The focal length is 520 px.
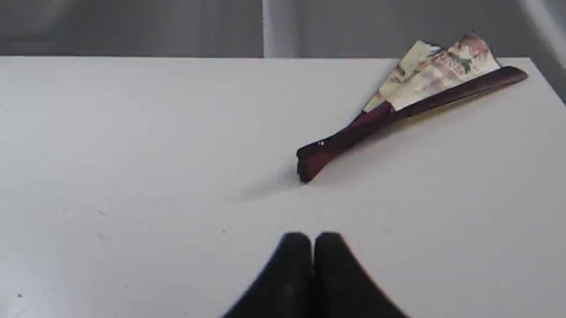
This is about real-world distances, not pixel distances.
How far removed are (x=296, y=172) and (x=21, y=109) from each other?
1.087 feet

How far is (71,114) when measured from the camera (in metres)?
0.581

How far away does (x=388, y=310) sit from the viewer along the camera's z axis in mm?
81

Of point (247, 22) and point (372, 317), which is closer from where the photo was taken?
point (372, 317)

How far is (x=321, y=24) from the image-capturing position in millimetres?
1023

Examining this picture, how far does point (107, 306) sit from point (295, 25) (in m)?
0.776

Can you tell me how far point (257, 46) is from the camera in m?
1.055

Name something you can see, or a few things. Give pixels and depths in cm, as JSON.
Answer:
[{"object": "folding fan", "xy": [415, 95], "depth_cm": 54.2}]

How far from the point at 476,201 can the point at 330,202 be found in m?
0.120

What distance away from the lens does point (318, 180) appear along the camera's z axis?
0.462 metres

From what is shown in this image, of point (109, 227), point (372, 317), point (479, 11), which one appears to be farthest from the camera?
point (479, 11)

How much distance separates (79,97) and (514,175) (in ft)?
1.553

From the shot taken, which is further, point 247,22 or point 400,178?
point 247,22

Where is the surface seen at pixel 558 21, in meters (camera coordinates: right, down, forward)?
(0.531, -0.266, 0.981)

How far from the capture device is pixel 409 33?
1017mm

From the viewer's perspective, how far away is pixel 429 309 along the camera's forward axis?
34.1 cm

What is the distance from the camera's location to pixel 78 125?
561 millimetres

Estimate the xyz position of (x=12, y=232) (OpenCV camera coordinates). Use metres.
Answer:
(-0.209, 0.057, 0.424)
